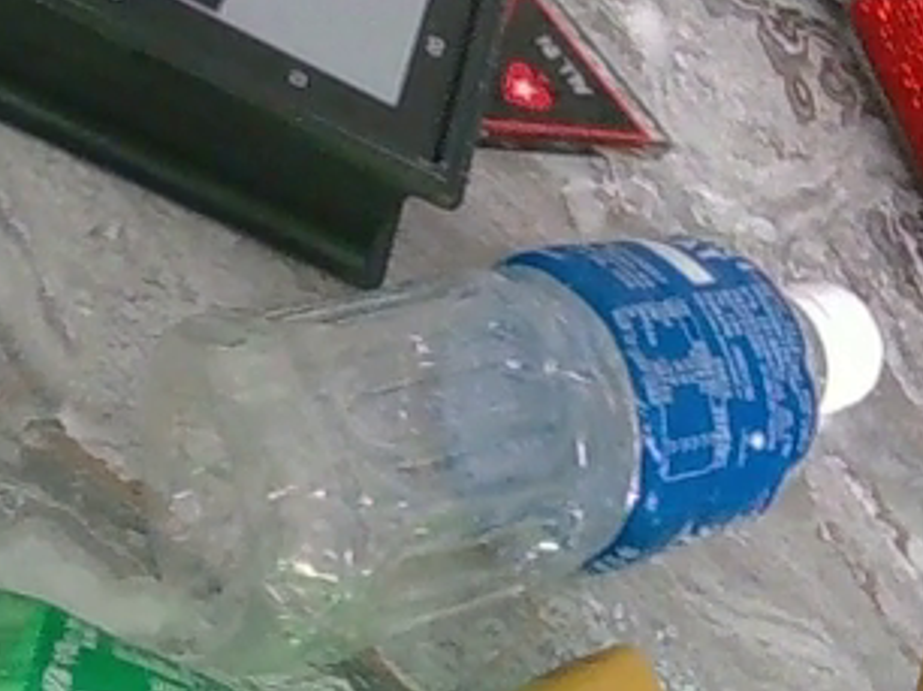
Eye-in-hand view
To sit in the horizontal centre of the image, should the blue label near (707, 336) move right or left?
left
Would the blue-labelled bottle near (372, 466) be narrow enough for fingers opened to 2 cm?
no
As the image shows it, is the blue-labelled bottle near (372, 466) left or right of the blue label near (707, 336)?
left
